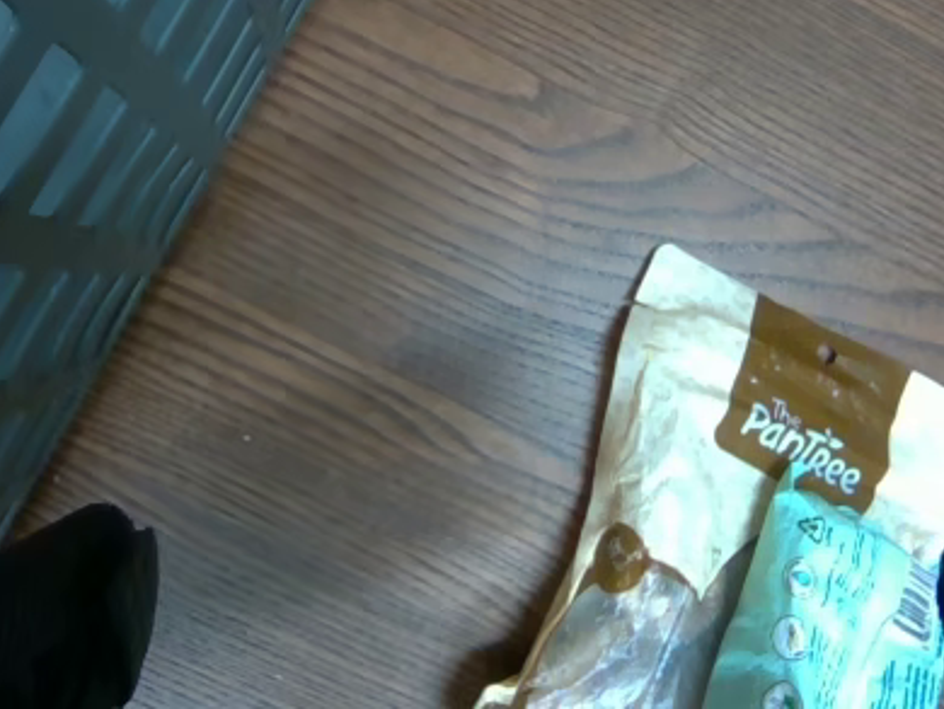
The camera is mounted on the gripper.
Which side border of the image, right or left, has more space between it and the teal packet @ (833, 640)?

left

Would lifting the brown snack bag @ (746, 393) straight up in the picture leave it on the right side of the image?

yes

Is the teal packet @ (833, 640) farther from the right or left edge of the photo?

left

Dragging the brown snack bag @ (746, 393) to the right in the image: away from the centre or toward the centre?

away from the centre

